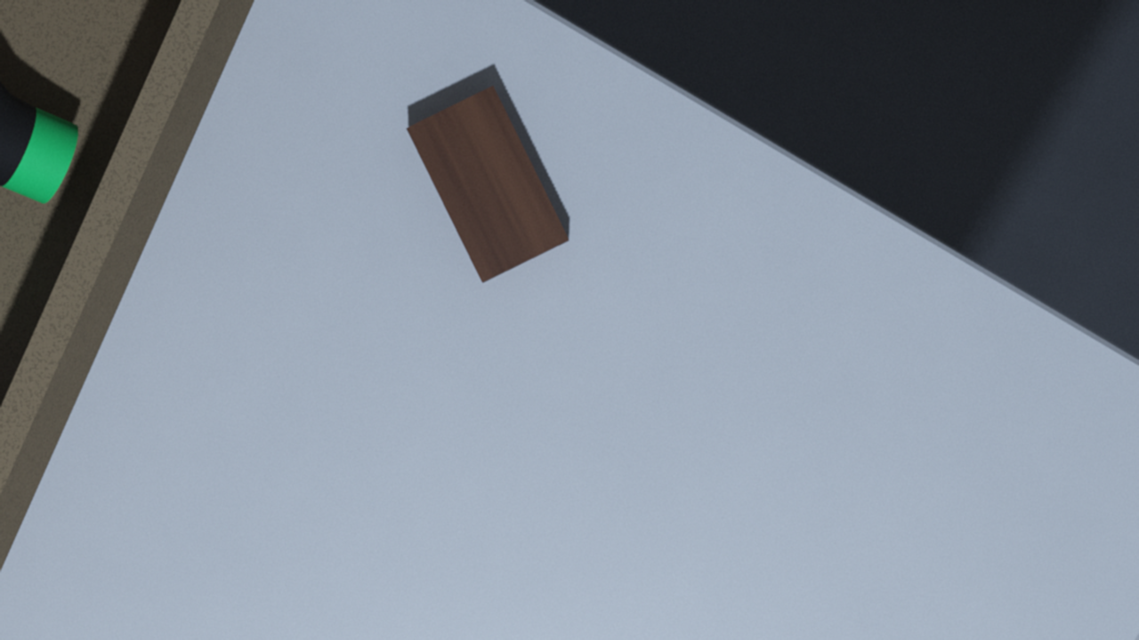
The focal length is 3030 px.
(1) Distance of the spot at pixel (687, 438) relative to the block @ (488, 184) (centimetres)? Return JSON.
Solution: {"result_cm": 11.5}
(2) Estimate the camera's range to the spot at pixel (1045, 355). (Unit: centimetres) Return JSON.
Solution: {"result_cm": 108.0}
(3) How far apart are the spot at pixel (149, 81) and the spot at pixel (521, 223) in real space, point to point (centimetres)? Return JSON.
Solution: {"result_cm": 14.2}
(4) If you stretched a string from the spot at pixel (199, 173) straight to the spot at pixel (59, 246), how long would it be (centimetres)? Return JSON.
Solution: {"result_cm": 5.6}
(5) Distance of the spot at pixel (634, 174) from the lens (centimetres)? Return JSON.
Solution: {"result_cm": 108.0}
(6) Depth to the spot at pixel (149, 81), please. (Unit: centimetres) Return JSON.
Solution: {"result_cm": 100.5}
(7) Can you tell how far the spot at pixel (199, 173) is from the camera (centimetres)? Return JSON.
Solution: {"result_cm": 108.0}
